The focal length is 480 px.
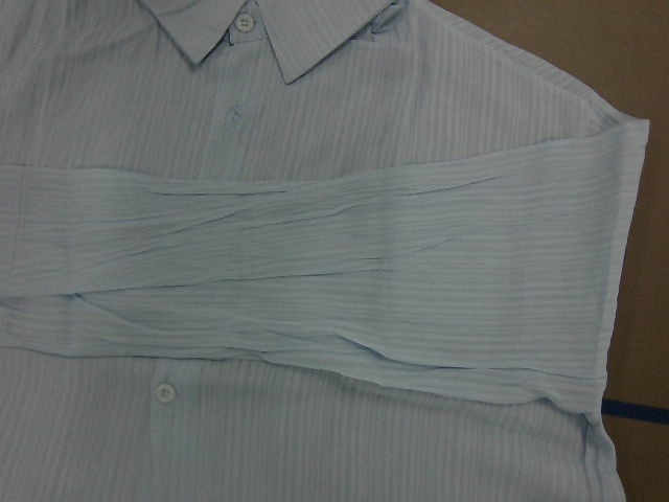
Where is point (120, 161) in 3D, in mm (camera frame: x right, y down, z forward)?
(-146, -60, 329)

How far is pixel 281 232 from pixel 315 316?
2.35 inches

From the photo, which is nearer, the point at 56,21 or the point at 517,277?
the point at 517,277

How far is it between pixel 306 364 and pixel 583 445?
18.1 cm

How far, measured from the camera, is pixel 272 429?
0.305 m

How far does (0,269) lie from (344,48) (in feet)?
0.900

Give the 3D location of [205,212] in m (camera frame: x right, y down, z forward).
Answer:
(-0.087, -0.024, 0.322)

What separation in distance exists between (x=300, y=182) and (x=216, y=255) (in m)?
0.074

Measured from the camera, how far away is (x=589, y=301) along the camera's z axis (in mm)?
308

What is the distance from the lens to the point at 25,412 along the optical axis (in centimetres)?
30.4

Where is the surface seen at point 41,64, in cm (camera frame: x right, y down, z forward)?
(-20.5, -12.9, 33.6)

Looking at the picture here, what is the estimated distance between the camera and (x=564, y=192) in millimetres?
324

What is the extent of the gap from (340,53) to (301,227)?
0.417 ft

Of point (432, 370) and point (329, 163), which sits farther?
point (329, 163)

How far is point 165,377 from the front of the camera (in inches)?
12.07

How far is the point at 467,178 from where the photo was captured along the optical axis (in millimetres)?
327

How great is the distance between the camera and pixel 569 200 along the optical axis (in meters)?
0.323

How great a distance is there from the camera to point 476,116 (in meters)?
0.334

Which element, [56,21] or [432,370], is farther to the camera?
[56,21]

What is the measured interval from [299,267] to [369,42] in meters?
0.166

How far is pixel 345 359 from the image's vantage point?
0.989ft
